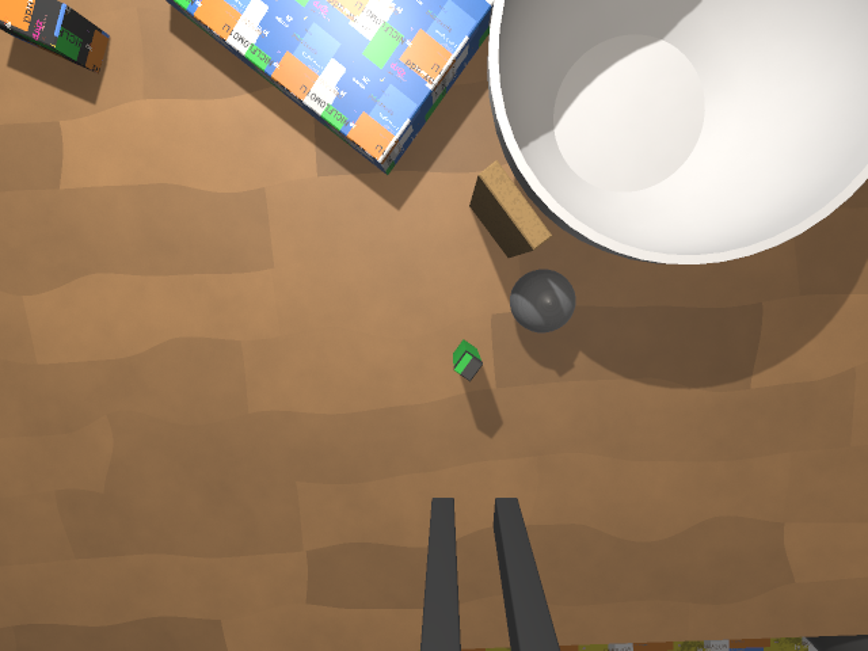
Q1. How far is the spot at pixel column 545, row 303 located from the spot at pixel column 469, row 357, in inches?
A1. around 2.3 in

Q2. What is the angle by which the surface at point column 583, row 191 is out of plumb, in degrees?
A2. around 52°

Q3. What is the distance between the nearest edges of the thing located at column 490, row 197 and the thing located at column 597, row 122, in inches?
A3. around 0.2 in

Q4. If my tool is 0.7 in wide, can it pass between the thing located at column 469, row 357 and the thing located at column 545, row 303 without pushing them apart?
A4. yes

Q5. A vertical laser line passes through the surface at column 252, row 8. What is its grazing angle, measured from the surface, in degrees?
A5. around 90°

